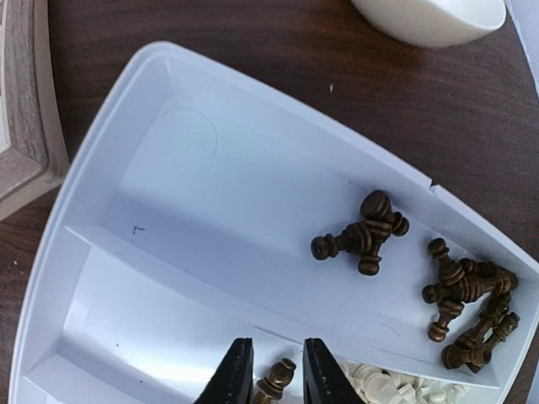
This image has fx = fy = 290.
shift to point the gripper at the white bowl near 419,23	7.5 cm to the right / 12.5 cm up
the white bowl near 419,23 along-axis offset from the jaw tips	8.2 cm
